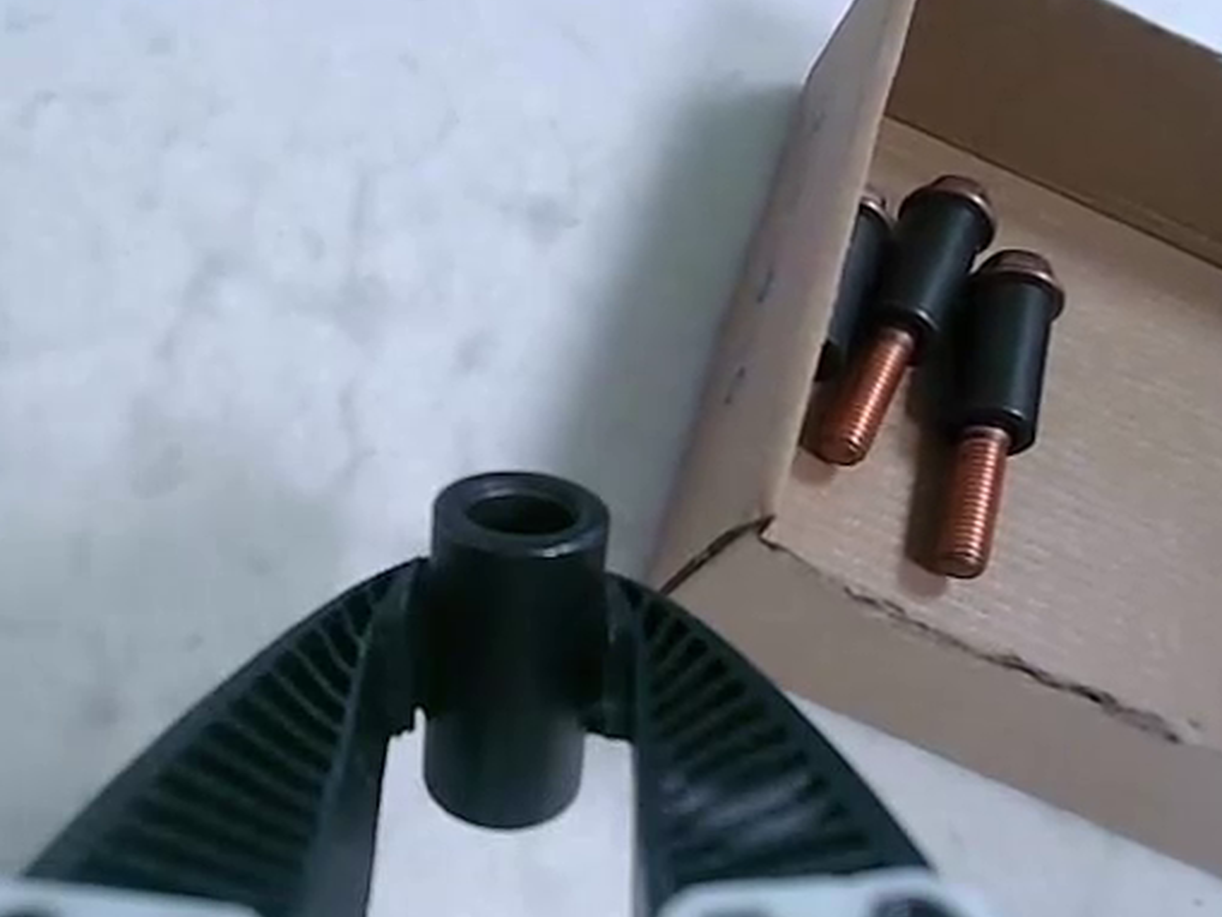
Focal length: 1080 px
Measure longest side of the upright black sleeve located at (517, 639). A rough figure will do. Answer: Approx. 4 cm
How wide do my fingers need to spread to hold the upright black sleeve located at (517, 639)? A rough figure will do. Answer: Approx. 2 cm
What is the Euclidean distance between the cardboard box located at (812, 255) and the upright black sleeve located at (517, 639)? A rough figure will do. Answer: Approx. 9 cm
What's the distance to the cardboard box located at (812, 255) from the camera position? A rough figure will do. Answer: Approx. 18 cm
